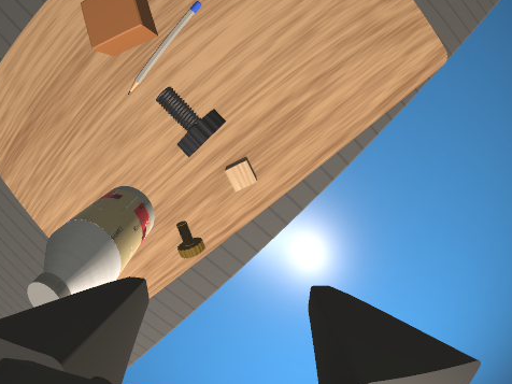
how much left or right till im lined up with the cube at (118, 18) From here, 11 centimeters left.
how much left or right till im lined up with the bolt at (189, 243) From here, 6 centimeters left.
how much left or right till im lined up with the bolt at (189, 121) From here, 5 centimeters left.
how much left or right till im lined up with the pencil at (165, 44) From here, 8 centimeters left.
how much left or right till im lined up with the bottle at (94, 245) From here, 11 centimeters left.
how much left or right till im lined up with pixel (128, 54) From here, 12 centimeters left.
